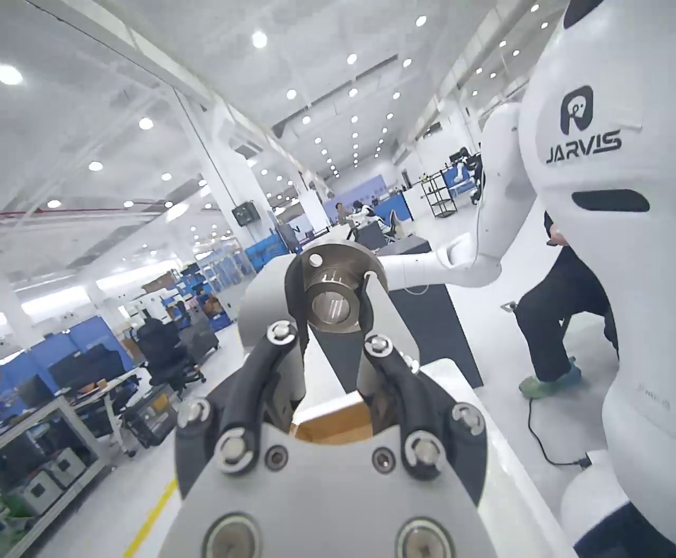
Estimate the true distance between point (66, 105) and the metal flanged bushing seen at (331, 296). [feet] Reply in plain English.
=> Looks like 19.2 ft.
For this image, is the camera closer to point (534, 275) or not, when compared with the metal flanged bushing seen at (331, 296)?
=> Nope
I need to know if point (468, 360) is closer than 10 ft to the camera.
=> Yep
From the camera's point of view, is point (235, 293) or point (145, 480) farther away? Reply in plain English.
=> I'd go with point (235, 293).
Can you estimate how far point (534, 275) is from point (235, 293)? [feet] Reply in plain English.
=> They're about 19.3 ft apart.
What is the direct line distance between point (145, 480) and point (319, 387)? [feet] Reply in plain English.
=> Approximately 5.5 ft.
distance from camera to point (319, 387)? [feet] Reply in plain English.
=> 7.0 ft, roughly.
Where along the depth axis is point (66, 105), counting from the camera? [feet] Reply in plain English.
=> That's 11.3 ft.
